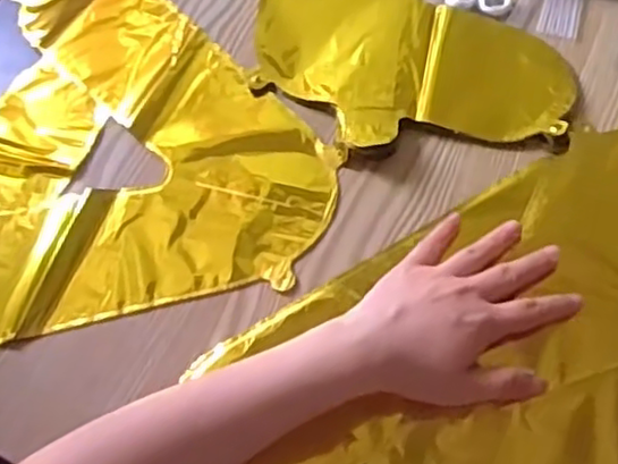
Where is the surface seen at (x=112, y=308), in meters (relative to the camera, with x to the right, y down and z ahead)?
(-0.131, 0.050, 0.519)

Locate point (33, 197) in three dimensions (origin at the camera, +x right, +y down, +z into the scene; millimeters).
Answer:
(-199, -26, 556)

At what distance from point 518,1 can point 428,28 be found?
0.082m

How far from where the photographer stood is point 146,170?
561 mm

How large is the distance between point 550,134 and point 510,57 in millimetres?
74

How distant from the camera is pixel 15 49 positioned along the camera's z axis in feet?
2.142

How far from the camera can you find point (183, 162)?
1.853 feet

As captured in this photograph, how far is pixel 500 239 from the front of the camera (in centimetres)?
50.1

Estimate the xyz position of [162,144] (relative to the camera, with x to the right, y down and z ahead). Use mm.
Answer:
(-110, -67, 571)

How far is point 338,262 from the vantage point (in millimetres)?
520

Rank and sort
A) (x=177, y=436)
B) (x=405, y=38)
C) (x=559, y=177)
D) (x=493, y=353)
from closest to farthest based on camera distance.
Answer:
1. (x=177, y=436)
2. (x=493, y=353)
3. (x=559, y=177)
4. (x=405, y=38)

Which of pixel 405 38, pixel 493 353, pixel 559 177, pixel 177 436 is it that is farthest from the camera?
pixel 405 38

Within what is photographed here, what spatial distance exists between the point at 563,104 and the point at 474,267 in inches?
6.04

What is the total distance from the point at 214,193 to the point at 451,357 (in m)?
0.209

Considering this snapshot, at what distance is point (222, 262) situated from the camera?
1.721ft

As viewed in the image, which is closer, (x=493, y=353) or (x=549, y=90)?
(x=493, y=353)

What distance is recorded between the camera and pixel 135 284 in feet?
1.719

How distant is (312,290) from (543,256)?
15.4 centimetres

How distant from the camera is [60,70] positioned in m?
0.621

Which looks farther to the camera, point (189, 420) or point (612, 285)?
point (612, 285)

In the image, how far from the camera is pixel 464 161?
54.4 centimetres

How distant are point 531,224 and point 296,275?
0.166 meters

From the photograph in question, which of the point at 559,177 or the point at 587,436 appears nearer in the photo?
the point at 587,436
